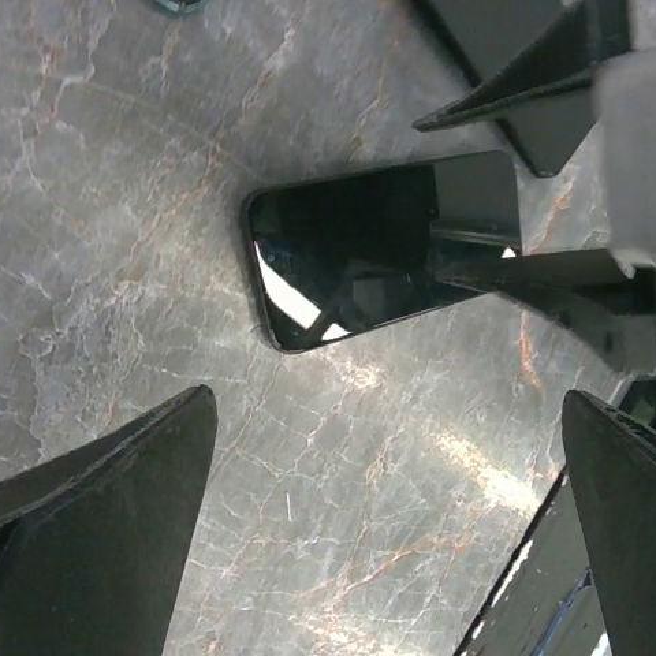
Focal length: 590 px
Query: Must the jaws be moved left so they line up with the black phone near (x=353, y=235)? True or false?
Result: true
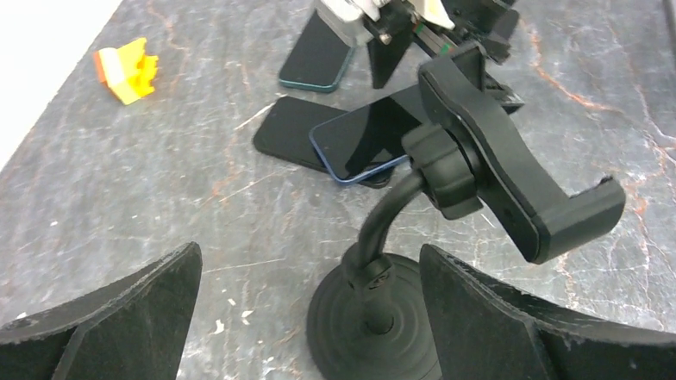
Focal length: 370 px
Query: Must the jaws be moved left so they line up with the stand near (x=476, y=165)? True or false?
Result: false
